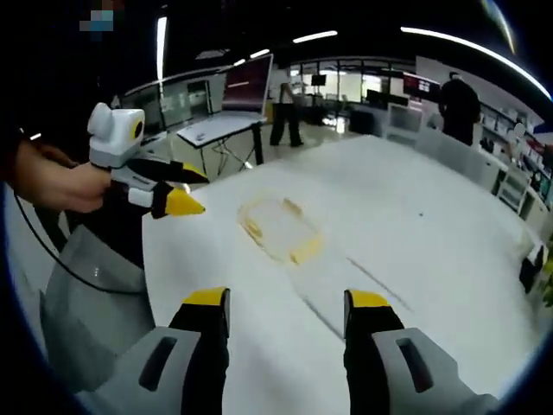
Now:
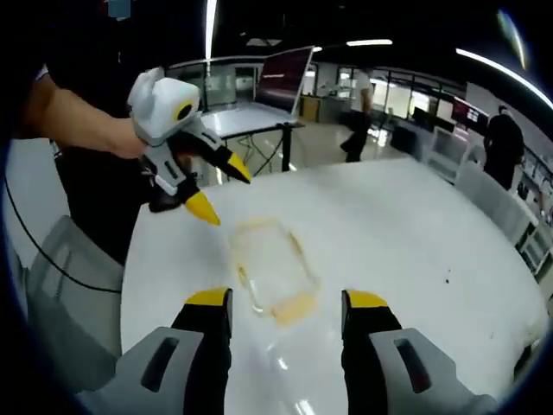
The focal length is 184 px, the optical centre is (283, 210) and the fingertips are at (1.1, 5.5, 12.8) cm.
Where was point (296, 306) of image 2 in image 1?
[308, 248]
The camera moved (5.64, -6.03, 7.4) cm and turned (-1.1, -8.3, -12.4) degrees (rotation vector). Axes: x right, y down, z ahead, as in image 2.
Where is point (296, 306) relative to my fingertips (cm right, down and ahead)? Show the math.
Match in image 1: (308, 248)
Lens distortion: too large to triangulate
Depth by eye ~ 23.5 cm
Right of the camera ~ 1.8 cm
Down from the camera ~ 13.5 cm
Offset = (right, down, depth) - fingertips = (1.8, 13.5, 23.5) - (1.1, 5.5, 12.8) = (0.7, 8.0, 10.7) cm
If I closed now, would that point be between the fingertips? no
